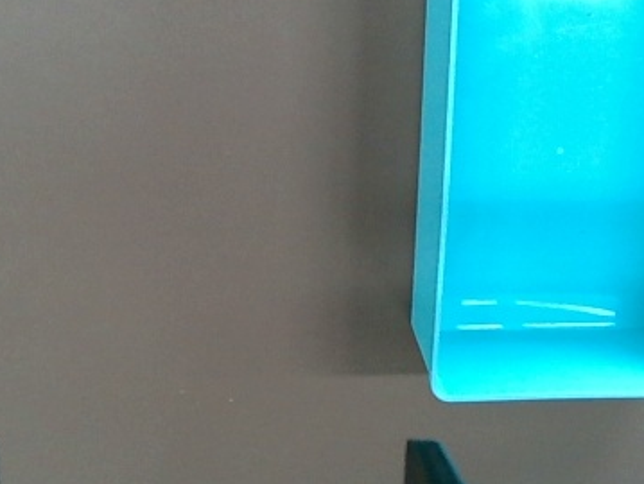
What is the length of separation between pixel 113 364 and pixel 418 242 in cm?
27.0

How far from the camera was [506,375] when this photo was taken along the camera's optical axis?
0.527 metres

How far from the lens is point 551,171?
0.569 m

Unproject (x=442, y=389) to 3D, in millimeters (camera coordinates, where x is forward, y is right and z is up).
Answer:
(503, 83, -103)

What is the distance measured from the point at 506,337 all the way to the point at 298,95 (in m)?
0.261

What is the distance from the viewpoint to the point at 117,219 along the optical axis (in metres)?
0.542

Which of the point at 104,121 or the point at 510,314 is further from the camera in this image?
the point at 510,314

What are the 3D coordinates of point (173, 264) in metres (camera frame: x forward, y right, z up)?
(0.557, -0.121, -0.018)

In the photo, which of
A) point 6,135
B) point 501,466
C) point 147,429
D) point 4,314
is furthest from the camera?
point 501,466

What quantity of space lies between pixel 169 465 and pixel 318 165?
0.955 ft

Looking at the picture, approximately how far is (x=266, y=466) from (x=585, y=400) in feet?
0.926

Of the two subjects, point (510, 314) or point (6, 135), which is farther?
point (510, 314)

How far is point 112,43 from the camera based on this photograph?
50.6cm

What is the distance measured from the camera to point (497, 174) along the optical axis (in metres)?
0.565

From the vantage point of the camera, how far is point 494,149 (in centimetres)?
55.9

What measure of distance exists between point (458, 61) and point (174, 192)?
9.53 inches

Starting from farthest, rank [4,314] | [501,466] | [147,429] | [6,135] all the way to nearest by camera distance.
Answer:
[501,466] → [147,429] → [4,314] → [6,135]

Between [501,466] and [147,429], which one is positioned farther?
[501,466]

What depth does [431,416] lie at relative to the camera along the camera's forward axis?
0.618 metres

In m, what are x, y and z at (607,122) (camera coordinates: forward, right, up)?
(0.562, 0.223, 0.094)

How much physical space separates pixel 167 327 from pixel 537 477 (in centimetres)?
35.4

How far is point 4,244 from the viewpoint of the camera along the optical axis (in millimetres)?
536

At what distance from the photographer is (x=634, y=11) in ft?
1.779
